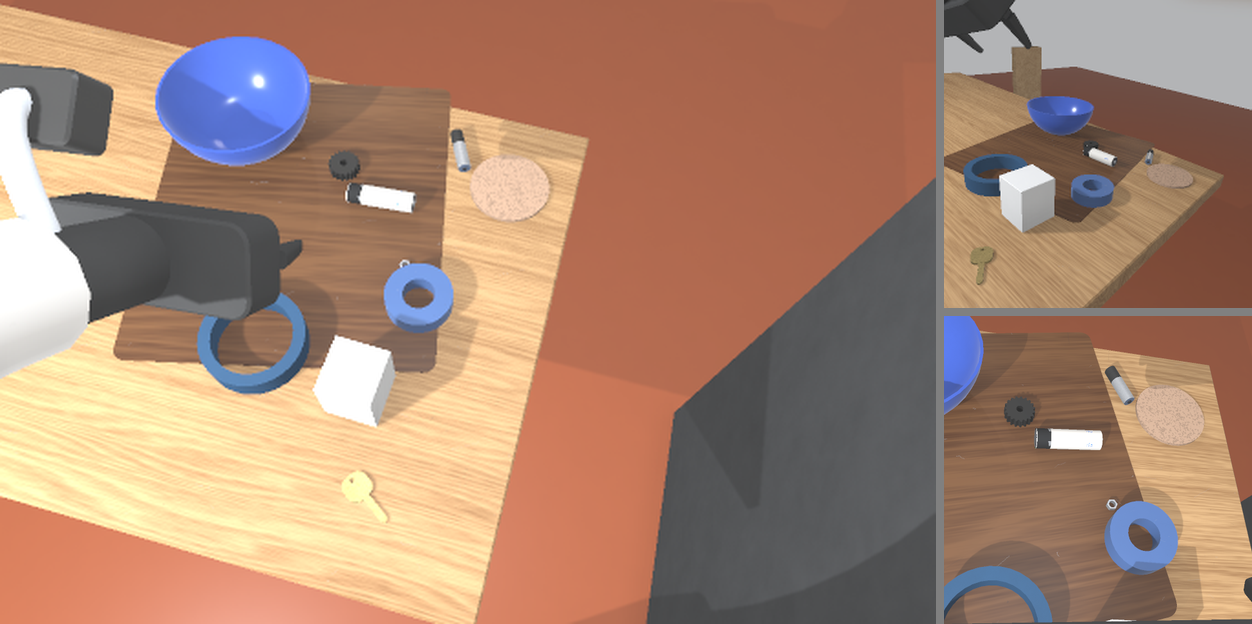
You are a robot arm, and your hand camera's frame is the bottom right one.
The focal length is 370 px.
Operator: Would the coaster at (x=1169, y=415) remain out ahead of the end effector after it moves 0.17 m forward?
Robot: yes
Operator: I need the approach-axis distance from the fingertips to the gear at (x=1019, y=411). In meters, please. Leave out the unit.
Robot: 0.286
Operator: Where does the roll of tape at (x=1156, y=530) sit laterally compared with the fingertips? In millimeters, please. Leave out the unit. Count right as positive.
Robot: 82
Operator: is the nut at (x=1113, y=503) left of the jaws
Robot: no
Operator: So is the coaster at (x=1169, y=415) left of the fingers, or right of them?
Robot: right
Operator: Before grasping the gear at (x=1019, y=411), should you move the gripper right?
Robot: no
